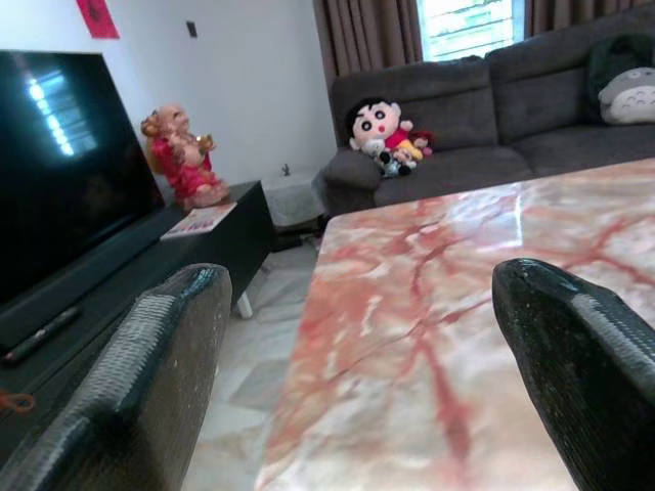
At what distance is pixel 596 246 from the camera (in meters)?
0.500

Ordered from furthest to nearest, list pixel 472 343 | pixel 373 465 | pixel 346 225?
pixel 346 225, pixel 472 343, pixel 373 465

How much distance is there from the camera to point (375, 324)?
18.03 inches

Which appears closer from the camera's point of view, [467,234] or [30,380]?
[467,234]

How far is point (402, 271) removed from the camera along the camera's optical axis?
0.553 meters

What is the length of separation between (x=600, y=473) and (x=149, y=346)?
74mm

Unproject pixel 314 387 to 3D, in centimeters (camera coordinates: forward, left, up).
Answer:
(39.2, 1.5, -13.9)

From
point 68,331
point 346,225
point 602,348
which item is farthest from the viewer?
point 68,331

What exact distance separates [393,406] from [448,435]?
0.053m

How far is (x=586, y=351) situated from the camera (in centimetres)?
6.7

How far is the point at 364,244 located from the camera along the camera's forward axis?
2.153 ft

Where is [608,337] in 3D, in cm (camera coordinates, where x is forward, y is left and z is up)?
(6.4, -4.3, -1.5)

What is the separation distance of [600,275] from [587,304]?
0.450m

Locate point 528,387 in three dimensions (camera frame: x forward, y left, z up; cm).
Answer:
(8.6, -4.2, -3.1)

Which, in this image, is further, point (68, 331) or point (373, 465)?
point (68, 331)

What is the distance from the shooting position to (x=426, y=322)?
1.444 feet

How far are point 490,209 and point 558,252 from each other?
7.10 inches

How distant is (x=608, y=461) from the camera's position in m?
0.064

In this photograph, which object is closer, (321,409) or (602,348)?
(602,348)

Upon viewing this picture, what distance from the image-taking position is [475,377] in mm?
354

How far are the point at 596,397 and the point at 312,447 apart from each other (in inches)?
12.00

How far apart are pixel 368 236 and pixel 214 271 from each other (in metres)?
0.597

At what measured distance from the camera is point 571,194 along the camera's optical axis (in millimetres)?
654
